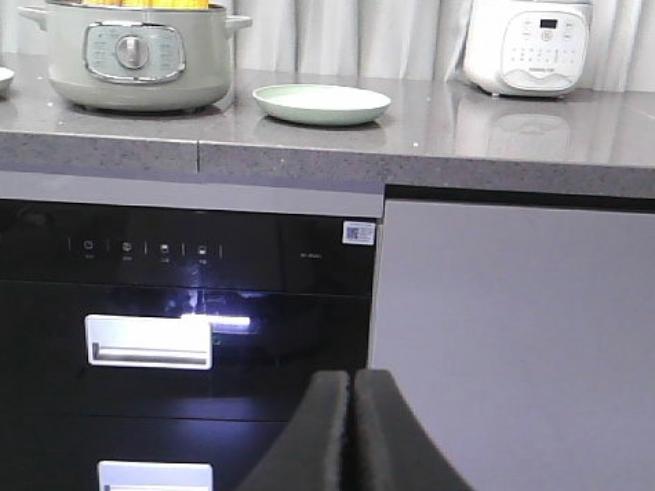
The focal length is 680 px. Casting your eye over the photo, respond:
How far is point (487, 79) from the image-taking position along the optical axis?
1238 mm

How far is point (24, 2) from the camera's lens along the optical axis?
1.40 meters

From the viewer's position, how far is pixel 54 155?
831mm

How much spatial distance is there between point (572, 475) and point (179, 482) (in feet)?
1.91

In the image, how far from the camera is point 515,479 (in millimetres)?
1012

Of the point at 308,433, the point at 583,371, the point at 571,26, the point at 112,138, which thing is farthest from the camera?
the point at 571,26

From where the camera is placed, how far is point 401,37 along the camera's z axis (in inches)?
54.82

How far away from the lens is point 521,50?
3.885 feet

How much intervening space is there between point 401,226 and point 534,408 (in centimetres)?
33.9

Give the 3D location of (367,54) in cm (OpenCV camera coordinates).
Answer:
(8.3, -39.5, 141.7)

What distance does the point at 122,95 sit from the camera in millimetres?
893

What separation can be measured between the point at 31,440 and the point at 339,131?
0.62 m

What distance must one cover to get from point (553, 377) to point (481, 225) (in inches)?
10.01

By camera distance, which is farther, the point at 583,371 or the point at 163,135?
the point at 583,371

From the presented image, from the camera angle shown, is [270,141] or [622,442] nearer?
[270,141]

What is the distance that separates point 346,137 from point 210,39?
23.3cm

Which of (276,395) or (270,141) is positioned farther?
(276,395)

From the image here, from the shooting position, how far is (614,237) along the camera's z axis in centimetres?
85.8

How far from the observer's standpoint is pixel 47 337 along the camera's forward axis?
3.080ft

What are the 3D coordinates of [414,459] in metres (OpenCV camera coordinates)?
(0.011, 0.027, 0.086)

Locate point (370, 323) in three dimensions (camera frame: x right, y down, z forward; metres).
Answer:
(0.058, 0.105, 0.921)

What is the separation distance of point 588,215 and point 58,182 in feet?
2.14

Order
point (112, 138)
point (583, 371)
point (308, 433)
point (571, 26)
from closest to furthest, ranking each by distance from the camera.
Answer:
point (308, 433) → point (112, 138) → point (583, 371) → point (571, 26)
